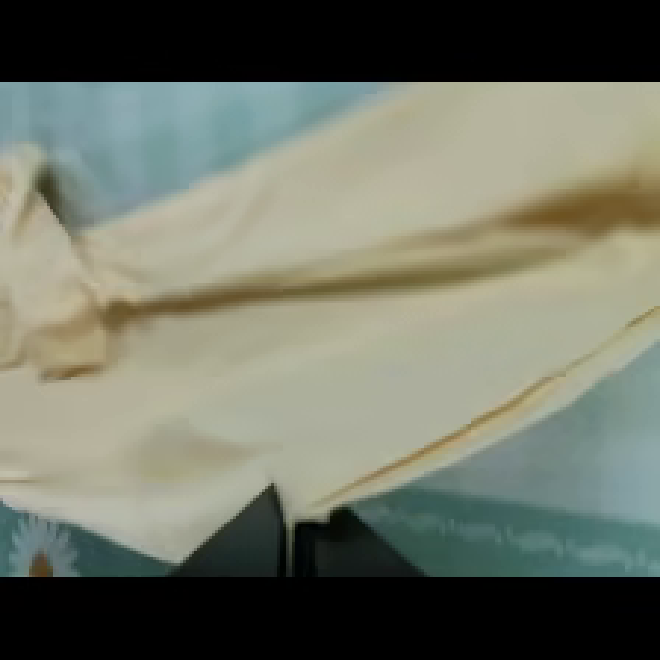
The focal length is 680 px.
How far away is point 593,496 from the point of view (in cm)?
34.5

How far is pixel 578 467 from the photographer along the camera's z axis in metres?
0.346

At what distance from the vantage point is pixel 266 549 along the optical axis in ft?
0.475

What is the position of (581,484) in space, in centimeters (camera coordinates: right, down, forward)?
(15.1, 6.0, 34.7)

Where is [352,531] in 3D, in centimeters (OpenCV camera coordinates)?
(1.5, 3.8, 15.6)

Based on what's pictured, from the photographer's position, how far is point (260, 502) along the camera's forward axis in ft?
0.572

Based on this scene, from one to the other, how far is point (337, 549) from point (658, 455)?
0.819 feet

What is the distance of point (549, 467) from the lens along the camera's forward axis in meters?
0.351

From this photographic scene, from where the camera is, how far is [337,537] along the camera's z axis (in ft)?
0.495

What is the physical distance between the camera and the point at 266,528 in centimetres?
15.6

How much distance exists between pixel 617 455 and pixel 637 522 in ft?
0.112

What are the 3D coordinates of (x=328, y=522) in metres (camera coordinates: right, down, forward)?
(0.010, 0.037, 0.161)

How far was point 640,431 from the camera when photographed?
1.085 ft

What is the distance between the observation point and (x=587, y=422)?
340 millimetres
